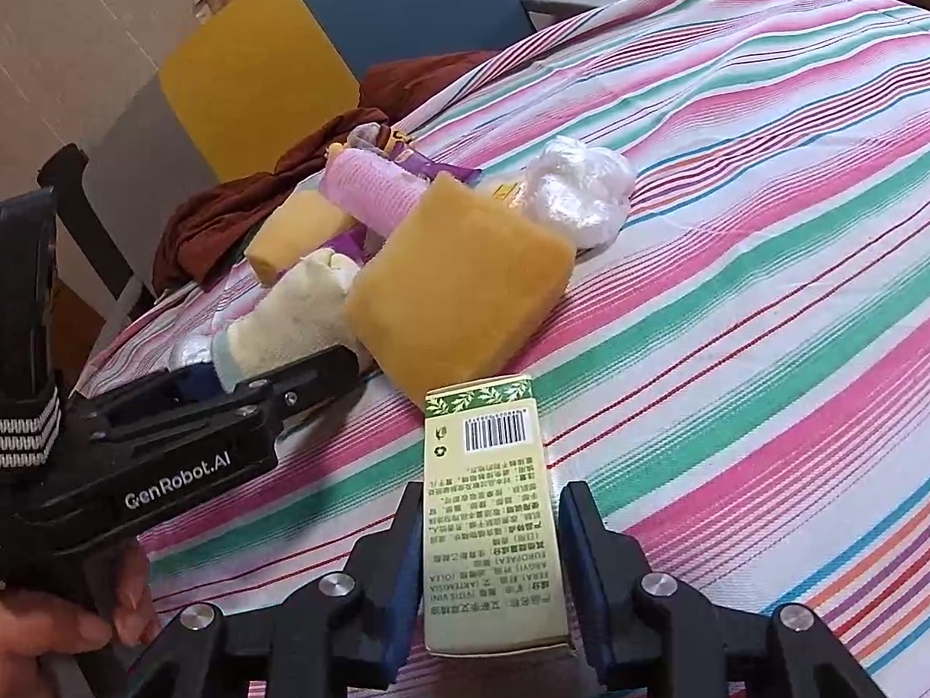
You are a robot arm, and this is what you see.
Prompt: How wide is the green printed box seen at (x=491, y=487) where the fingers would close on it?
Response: Approximately 0.029 m

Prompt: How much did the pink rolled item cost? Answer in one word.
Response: Unknown

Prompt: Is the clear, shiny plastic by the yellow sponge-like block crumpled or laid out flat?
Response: The clear plastic is crumpled into a bunch.

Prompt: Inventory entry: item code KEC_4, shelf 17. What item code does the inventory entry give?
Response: The item code in the entry is KEC_4.

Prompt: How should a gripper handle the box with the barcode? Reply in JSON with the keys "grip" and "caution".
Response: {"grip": "hold it by its two long sides with even pressure", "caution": "squeeze gently so the thin box is not crushed"}

